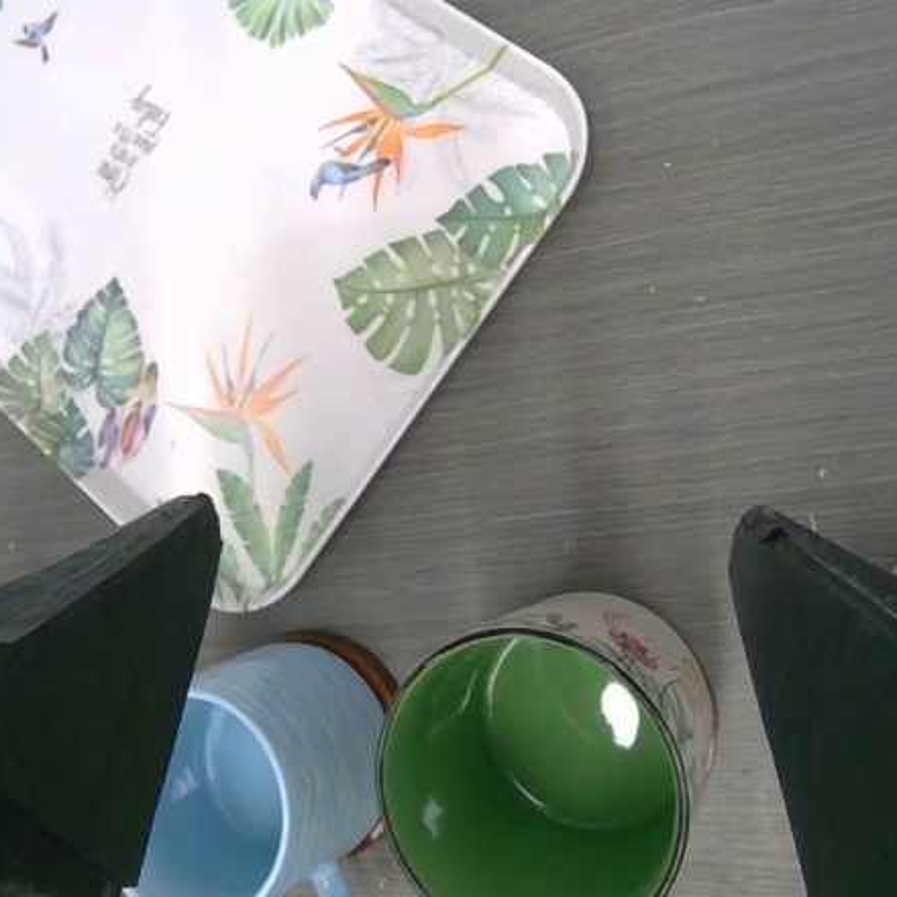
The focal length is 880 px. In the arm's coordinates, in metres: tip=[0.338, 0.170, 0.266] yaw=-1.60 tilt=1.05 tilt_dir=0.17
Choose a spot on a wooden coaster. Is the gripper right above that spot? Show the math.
Wooden coaster: pixel (327, 641)
Spot straight below the gripper: (663, 536)
Gap right in the image ≈ -0.161 m
Gap up in the image ≈ -0.050 m
Image right, in the arm's axes = (cos(yaw), sin(yaw)) = (cos(-1.60), sin(-1.60)) = (-0.029, -1.000)
Image up, in the arm's axes = (-sin(yaw), cos(yaw)) = (1.000, -0.029)
Move = gap right * image right + gap up * image up = -0.161 * (-0.029, -1.000) + (-0.050) * (1.000, -0.029) = (-0.045, 0.162) m
New position = tip + move = (0.338, 0.170) + (-0.045, 0.162) = (0.293, 0.332) m
Distance to move = sqrt((-0.045)^2 + 0.162^2) = 0.168 m
Lined up (within 0.02 m)? 0.168 >= 0.02, so no
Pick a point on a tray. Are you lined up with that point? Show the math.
Tray: pixel (188, 164)
Spot straight below the gripper: (663, 536)
Gap right in the image ≈ -0.243 m
Gap up in the image ≈ 0.198 m
Image right, in the arm's axes = (cos(yaw), sin(yaw)) = (cos(-1.60), sin(-1.60)) = (-0.029, -1.000)
Image up, in the arm's axes = (-sin(yaw), cos(yaw)) = (1.000, -0.029)
Move = gap right * image right + gap up * image up = -0.243 * (-0.029, -1.000) + 0.198 * (1.000, -0.029) = (0.205, 0.237) m
New position = tip + move = (0.338, 0.170) + (0.205, 0.237) = (0.543, 0.407) m
Distance to move = sqrt(0.205^2 + 0.237^2) = 0.313 m
Lined up (within 0.02 m)? 0.313 >= 0.02, so no
